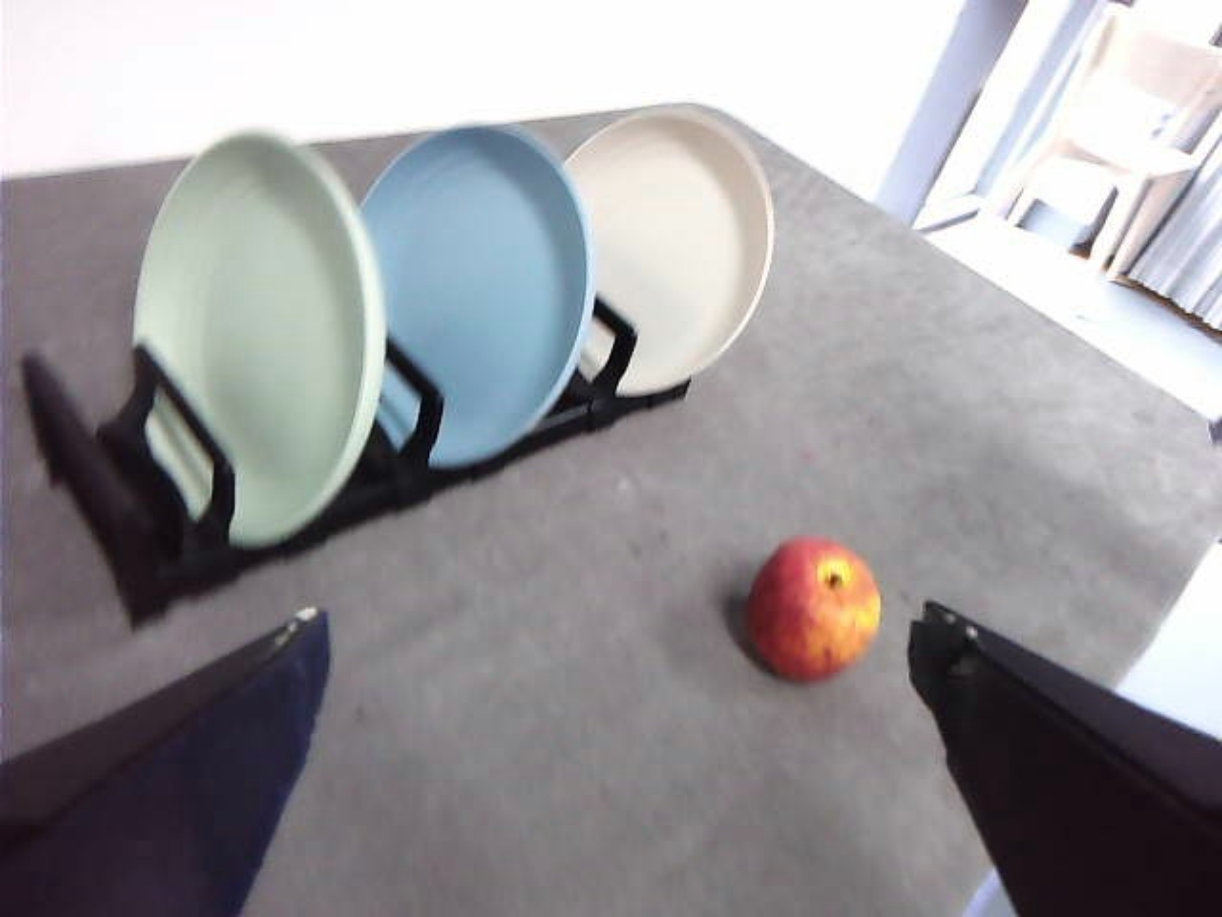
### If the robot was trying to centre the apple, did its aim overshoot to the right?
no

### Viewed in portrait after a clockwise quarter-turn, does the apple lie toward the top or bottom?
bottom

